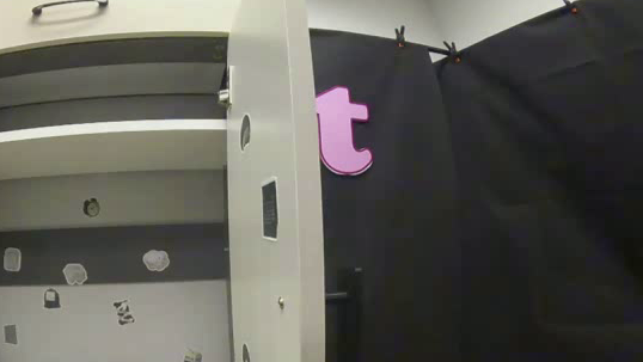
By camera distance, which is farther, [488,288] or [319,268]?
[488,288]

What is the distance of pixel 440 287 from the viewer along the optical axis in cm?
109.1

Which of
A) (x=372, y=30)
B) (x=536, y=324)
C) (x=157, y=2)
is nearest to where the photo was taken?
(x=157, y=2)

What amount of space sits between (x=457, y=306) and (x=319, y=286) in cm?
105.1

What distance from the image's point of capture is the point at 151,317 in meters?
0.677

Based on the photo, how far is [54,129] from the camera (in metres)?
0.422

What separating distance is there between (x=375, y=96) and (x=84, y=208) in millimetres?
910

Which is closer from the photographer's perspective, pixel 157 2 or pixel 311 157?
pixel 311 157

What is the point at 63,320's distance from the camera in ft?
1.948

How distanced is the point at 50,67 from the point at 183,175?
0.379m

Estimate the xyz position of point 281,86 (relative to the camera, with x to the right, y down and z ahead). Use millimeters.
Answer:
(-25, -73, 253)

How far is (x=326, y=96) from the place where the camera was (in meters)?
1.112

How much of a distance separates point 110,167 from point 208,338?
450mm

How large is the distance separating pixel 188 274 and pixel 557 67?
4.012 feet

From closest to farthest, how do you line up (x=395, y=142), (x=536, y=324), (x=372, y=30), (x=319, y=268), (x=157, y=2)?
1. (x=319, y=268)
2. (x=157, y=2)
3. (x=536, y=324)
4. (x=395, y=142)
5. (x=372, y=30)

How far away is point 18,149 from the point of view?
437 mm

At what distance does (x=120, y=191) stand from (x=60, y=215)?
5.50 inches

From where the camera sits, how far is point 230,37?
1.597ft

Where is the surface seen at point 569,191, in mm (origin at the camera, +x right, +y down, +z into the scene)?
(705, -8, 924)

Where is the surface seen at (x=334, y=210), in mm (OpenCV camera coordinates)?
(34, 90, 1022)

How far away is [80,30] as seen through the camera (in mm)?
441

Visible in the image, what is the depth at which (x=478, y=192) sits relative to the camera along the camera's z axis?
3.858ft

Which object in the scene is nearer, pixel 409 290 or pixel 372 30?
pixel 409 290
